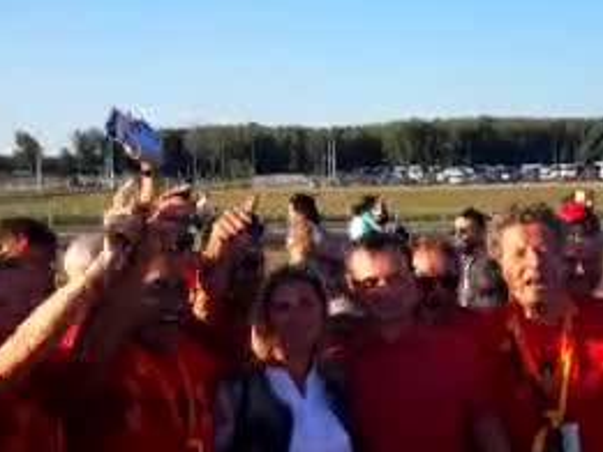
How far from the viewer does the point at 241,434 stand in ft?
11.2

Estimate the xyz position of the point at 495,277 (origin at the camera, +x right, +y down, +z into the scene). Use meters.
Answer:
(1.01, 0.27, 6.15)

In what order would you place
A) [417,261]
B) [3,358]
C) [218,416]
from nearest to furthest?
[3,358] < [218,416] < [417,261]

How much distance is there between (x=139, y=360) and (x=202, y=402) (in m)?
0.24

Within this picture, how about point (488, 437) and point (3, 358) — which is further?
point (488, 437)

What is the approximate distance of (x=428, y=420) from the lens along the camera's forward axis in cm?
370

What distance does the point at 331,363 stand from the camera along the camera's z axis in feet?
12.5

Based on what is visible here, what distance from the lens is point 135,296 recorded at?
317 cm

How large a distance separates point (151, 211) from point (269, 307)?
24.3 inches

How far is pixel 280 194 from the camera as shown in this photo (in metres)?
75.8

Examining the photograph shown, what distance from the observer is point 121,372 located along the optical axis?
3253mm

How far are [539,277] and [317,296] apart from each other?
0.73 m

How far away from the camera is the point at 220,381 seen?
3.57m

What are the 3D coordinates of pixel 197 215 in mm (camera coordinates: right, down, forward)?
(-351, -36, 4047)

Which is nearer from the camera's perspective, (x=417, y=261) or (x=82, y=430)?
(x=82, y=430)

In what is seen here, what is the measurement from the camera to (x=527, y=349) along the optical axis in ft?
12.7

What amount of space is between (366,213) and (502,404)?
773cm

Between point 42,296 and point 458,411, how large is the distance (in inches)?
56.1

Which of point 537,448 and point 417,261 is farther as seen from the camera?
point 417,261

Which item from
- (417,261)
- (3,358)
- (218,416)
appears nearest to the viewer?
(3,358)

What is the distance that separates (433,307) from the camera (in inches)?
185

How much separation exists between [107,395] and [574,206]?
9.54ft

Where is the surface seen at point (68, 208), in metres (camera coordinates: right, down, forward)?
(-10.79, -0.81, 55.66)
